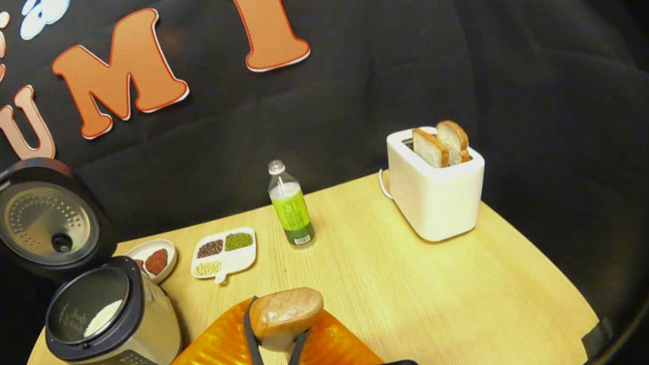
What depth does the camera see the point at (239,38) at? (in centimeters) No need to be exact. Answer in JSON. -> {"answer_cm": 58}
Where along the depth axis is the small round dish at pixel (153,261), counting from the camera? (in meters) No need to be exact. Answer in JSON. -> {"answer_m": 0.58}
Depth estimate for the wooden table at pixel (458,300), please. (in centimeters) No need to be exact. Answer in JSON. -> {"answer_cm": 35}
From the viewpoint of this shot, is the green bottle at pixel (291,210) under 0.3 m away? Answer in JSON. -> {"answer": false}
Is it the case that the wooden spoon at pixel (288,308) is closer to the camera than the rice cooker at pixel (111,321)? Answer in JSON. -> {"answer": true}
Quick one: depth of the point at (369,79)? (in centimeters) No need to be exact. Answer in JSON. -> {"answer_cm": 70}
